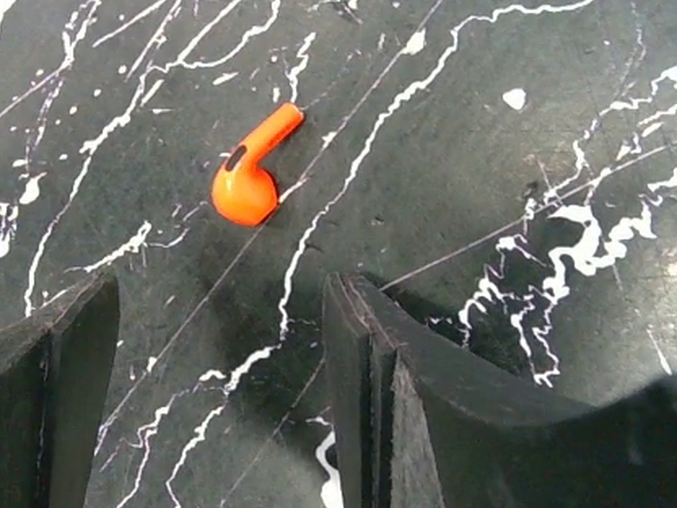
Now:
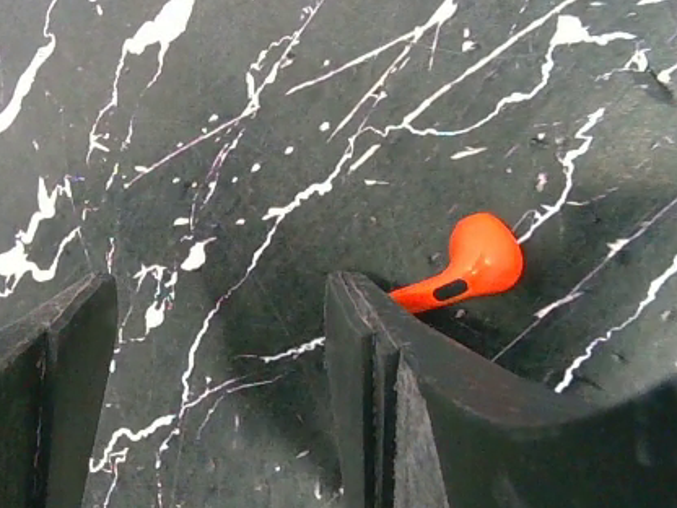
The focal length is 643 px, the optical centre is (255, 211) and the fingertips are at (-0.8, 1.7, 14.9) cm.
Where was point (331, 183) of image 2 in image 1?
[129, 115]
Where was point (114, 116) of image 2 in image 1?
out of view
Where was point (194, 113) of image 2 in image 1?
[25, 70]
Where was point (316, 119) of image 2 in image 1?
[116, 64]
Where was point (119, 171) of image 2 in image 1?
out of view
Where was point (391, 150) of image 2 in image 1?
[171, 83]
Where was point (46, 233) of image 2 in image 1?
out of view
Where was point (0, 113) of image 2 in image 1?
out of view
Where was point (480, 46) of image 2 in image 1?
out of view
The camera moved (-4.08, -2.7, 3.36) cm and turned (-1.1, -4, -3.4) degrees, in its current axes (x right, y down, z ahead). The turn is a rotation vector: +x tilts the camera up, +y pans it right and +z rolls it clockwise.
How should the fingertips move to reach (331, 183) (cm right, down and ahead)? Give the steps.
Match in image 1: (129, 115)
Lens distortion: small
Without the rotation = (129, 115) rotated by (1.1, 4, 3.4) degrees = (181, 98)
Disparity in x = 181 − 331 = -150 px
Pixels from centre = 181 − 255 = -74 px
Depth = (focal length × move right − pixels from centre × move ahead) / disparity = (643 × (-4.08) − (-74) × 3.36) / (-150) = (-2623.44 − (-248.64)) / (-150) = -2374.8 / (-150) = 15.8 cm
Right of the camera = (x − centre x) × depth / focal length = (331 − 255) × 15.8 / 643 = 1.9 cm
Down from the camera = (y − centre y) × depth / focal length = (183 − 211) × 15.8 / 643 = -0.7 cm
Offset = (right, down, depth) − fingertips = (1.9, -0.7, 15.8) − (-0.8, 1.7, 14.9) = (2.7, -2.4, 0.9) cm
Between the fingers? no
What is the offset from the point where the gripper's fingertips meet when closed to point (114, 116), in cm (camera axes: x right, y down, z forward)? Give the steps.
Match in image 1: out of view, so can't triangulate
Depth by eye ≈ 19.5 cm
Right of the camera = (x − centre x) × depth / focal length = (114 − 255) × 19.5 / 643 = -4.3 cm
Down from the camera = (y − centre y) × depth / focal length = (116 − 211) × 19.5 / 643 = -2.9 cm
Offset = (right, down, depth) − fingertips = (-4.3, -2.9, 19.5) − (-0.8, 1.7, 14.9) = (-3.5, -4.6, 4.6) cm
Between the fingers? no
